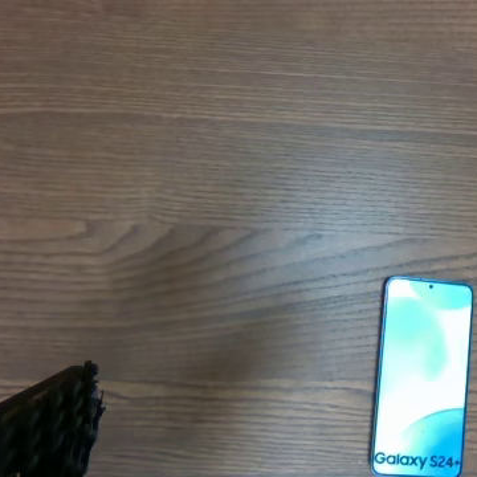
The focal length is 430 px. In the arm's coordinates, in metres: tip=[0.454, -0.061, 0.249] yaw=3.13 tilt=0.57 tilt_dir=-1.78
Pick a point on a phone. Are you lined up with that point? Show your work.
Phone: at (428, 305)
Spot straight below the gripper: (264, 314)
Error right in the image ≈ 0.134 m
Error up in the image ≈ 0.008 m
Image right, in the arm's axes = (cos(yaw), sin(yaw)) = (cos(3.13), sin(3.13)) = (-1.000, 0.012)
Image up, in the arm's axes = (-sin(yaw), cos(yaw)) = (-0.012, -1.000)
Move = error right * image right + error up * image up = 0.134 * (-1.000, 0.012) + 0.008 * (-0.012, -1.000) = (-0.134, -0.006) m
Goal = tip + move = (0.454, -0.061) + (-0.134, -0.006) = (0.320, -0.067) m
Distance to move = sqrt((-0.134)^2 + (-0.006)^2) = 0.134 m
Lined up (within 0.02 m)? 0.134 >= 0.02, so no
